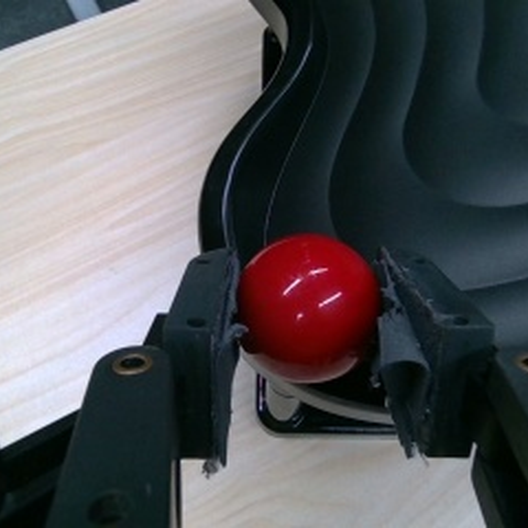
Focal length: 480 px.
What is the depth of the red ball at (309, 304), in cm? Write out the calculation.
Physical span ≈ 2.6 cm
Edges: (309, 234), (309, 368)
Span in pixels = 368 − 234 = 134 px
Distance from the camera = focal length × physical span ÷ span in pixels = 480 × 2.6 ÷ 134 = 9.3 cm
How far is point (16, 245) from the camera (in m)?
0.268
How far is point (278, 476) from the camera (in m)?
0.215
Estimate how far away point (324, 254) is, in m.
0.093
